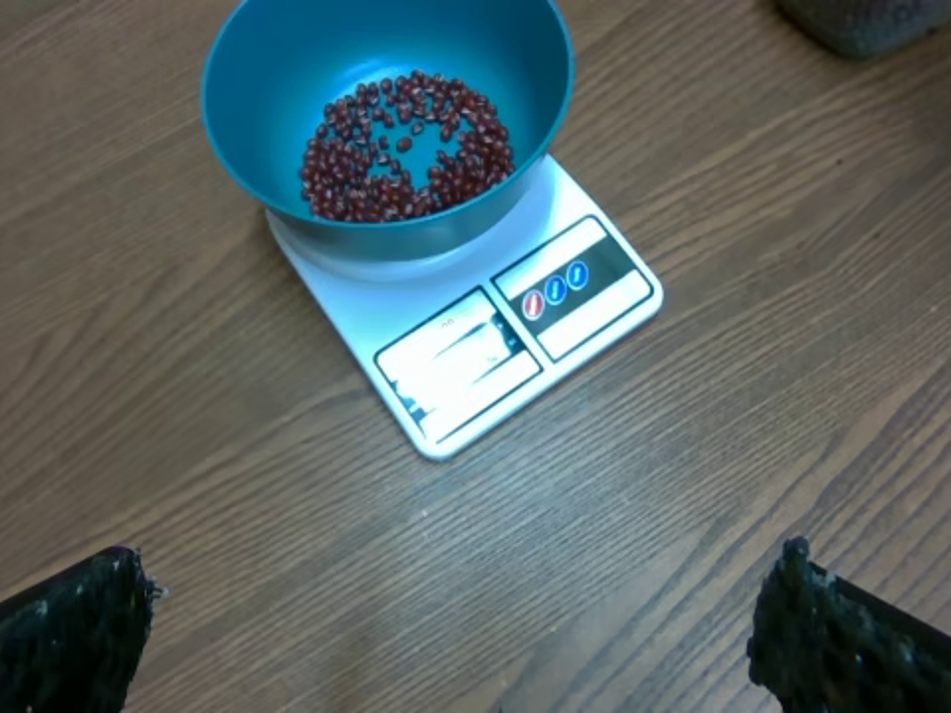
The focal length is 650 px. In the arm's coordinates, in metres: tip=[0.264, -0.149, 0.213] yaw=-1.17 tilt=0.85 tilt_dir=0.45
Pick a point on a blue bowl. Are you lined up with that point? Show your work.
Blue bowl: pixel (298, 48)
Where the gripper would land if lowered straight down: (486, 610)
Offset right in the image ≈ -0.095 m
Offset up in the image ≈ 0.271 m
Image right, in the arm's axes = (cos(yaw), sin(yaw)) = (cos(-1.17), sin(-1.17)) = (0.390, -0.921)
Image up, in the arm's axes = (-sin(yaw), cos(yaw)) = (0.921, 0.390)
Move = offset right * image right + offset up * image up = -0.095 * (0.390, -0.921) + 0.271 * (0.921, 0.390) = (0.213, 0.193) m
Goal = tip + move = (0.264, -0.149) + (0.213, 0.193) = (0.477, 0.044) m
Distance to move = sqrt(0.213^2 + 0.193^2) = 0.287 m
Lined up (within 0.02 m)? 0.287 >= 0.02, so no
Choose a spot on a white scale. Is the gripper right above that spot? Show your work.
White scale: pixel (470, 325)
Where the gripper would land if lowered straight down: (486, 610)
Offset right in the image ≈ -0.007 m
Offset up in the image ≈ 0.135 m
Image right, in the arm's axes = (cos(yaw), sin(yaw)) = (cos(-1.17), sin(-1.17)) = (0.390, -0.921)
Image up, in the arm's axes = (-sin(yaw), cos(yaw)) = (0.921, 0.390)
Move = offset right * image right + offset up * image up = -0.007 * (0.390, -0.921) + 0.135 * (0.921, 0.390) = (0.122, 0.059) m
Goal = tip + move = (0.264, -0.149) + (0.122, 0.059) = (0.386, -0.090) m
Distance to move = sqrt(0.122^2 + 0.059^2) = 0.136 m
Lined up (within 0.02 m)? 0.136 >= 0.02, so no
